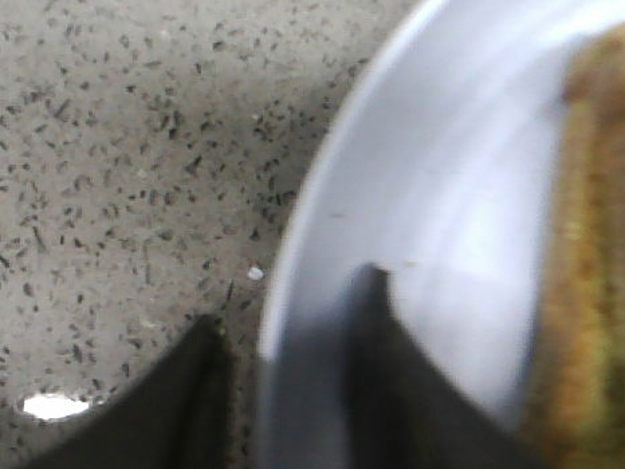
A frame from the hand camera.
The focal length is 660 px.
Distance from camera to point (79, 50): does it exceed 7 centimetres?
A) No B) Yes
B) Yes
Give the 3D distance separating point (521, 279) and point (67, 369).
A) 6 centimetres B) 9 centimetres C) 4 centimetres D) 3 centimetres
B) 9 centimetres
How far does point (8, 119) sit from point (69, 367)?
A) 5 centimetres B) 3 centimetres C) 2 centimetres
A) 5 centimetres
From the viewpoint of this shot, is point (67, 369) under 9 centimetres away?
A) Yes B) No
B) No
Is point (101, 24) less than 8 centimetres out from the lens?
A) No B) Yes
A) No
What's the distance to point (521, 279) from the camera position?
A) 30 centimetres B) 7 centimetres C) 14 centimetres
C) 14 centimetres
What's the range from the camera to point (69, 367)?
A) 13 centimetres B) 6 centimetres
A) 13 centimetres
